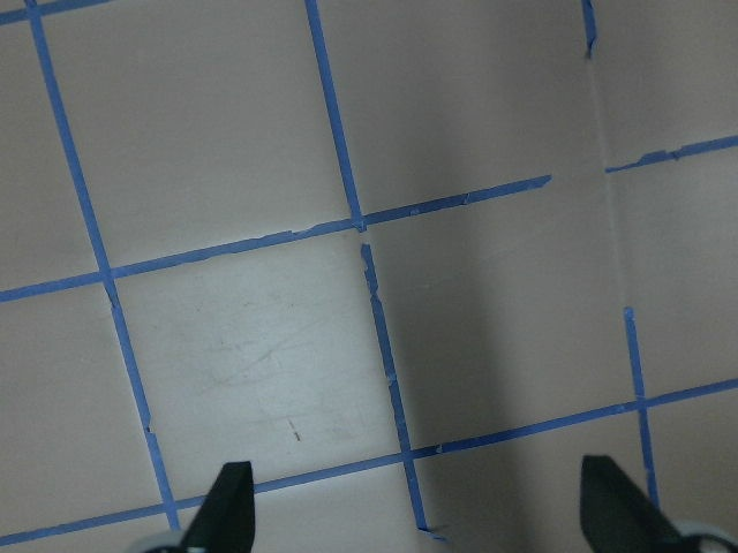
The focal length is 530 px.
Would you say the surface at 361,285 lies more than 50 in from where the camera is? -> No
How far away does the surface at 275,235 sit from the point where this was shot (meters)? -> Approximately 0.507 m
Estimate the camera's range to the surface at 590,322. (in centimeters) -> Approximately 53.3 cm
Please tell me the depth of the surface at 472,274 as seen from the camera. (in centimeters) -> Approximately 52.1 cm
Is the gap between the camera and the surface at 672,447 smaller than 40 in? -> Yes
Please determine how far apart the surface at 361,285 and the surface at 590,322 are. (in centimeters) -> Approximately 23.2 cm
